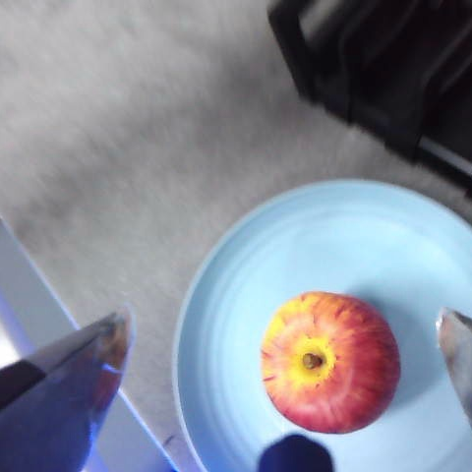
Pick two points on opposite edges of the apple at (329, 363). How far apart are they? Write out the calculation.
Actual span ≈ 6.2 cm
Opposite edges: (324, 432), (335, 293)
Span in pixels = √((335 - 324)² + (432 - 293)²) = 139 px
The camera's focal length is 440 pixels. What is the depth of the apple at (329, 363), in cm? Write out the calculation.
Distance from the camera = focal length × actual span / span in pixels = 440 × 6.2 / 139 = 19.6 cm
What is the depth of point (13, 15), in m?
0.486
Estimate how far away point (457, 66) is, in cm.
23.6
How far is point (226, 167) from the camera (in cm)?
33.8
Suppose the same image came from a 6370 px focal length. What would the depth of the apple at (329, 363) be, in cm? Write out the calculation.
Distance from the camera = focal length × actual span / span in pixels = 6370 × 6.2 / 139 = 284.1 cm
